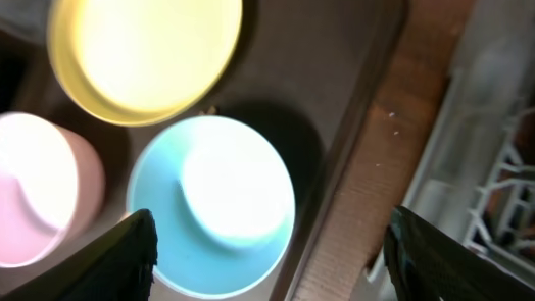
Along the gripper's pointing direction, how far is the fingertip plane from the light-blue bowl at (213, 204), in centimetres? A rough figure will do.
=> 14 cm.
By how much, and which way, is the light-blue bowl off to the side of the gripper, in centimetres? A rough figure will do.
=> Left 4 cm.
